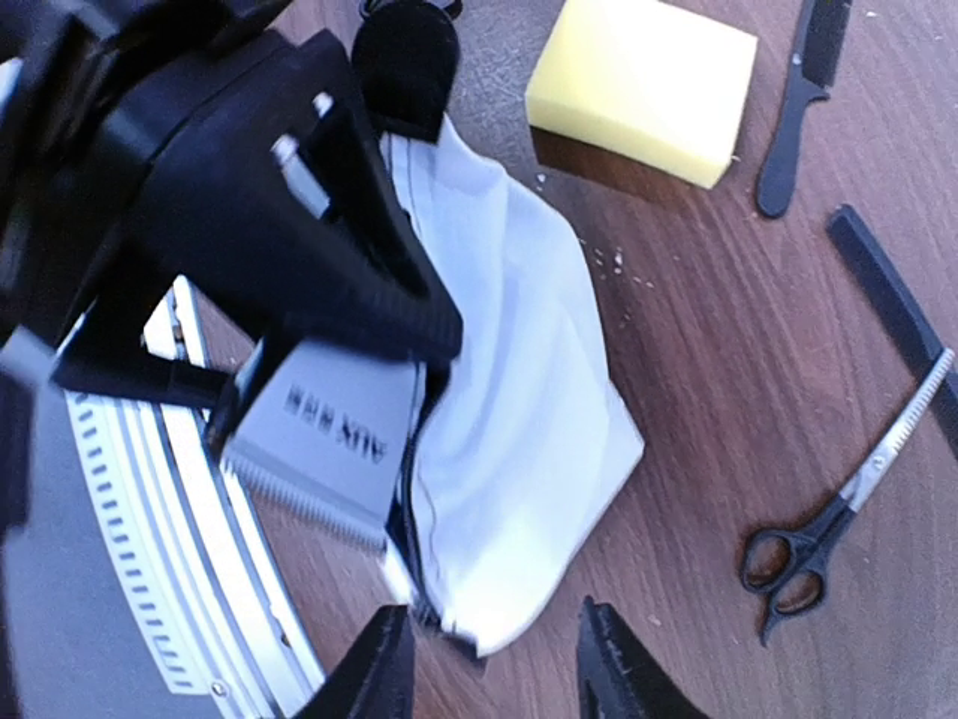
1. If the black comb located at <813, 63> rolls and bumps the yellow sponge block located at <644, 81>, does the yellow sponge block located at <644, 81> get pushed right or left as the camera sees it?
left
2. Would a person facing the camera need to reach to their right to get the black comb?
no
